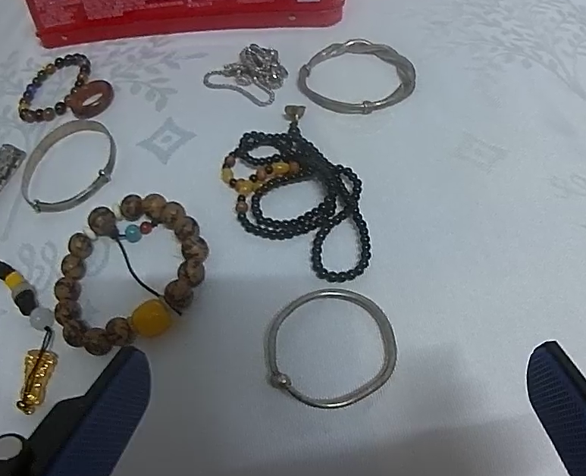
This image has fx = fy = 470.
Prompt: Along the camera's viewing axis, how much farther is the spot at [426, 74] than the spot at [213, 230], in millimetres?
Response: 52

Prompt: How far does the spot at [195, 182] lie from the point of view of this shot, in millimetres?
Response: 220

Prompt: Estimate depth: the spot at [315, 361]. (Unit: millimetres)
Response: 166

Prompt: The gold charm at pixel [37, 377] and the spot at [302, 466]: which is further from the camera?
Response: gold charm at pixel [37, 377]

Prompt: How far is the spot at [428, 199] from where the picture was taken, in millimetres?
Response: 203

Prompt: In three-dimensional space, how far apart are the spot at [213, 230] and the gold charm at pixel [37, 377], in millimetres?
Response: 101

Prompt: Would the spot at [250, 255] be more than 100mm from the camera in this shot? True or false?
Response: true

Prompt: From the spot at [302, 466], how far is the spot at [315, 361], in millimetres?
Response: 39

